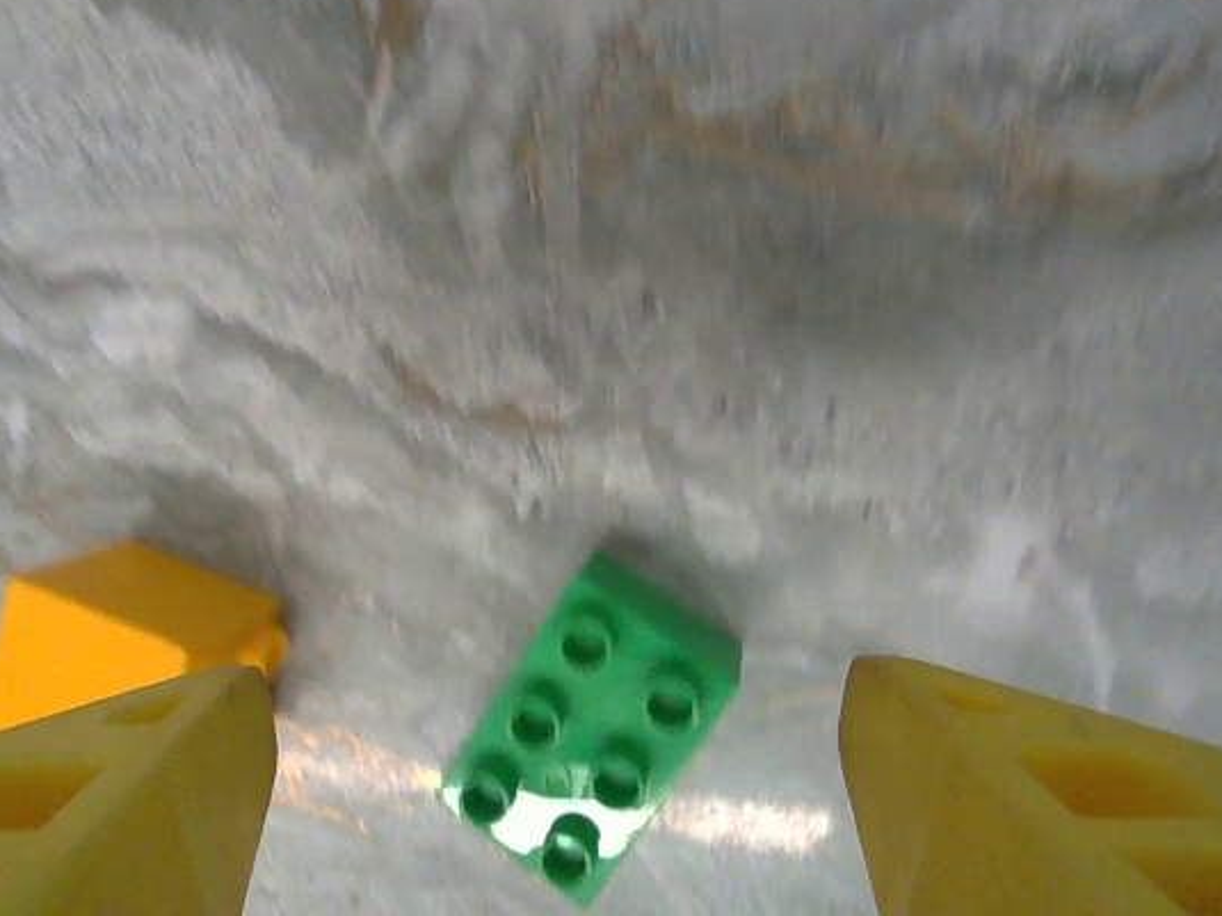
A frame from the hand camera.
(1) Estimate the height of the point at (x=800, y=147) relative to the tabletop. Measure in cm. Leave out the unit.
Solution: 0.0
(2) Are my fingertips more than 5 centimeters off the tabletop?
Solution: Yes.
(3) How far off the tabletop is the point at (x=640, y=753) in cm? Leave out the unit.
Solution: 1.9
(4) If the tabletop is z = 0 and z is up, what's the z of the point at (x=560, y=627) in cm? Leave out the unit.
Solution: 2.1
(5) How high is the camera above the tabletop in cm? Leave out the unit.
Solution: 16.1
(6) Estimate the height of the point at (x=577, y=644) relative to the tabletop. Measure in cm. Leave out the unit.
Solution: 1.9
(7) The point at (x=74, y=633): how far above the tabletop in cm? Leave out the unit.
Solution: 3.2
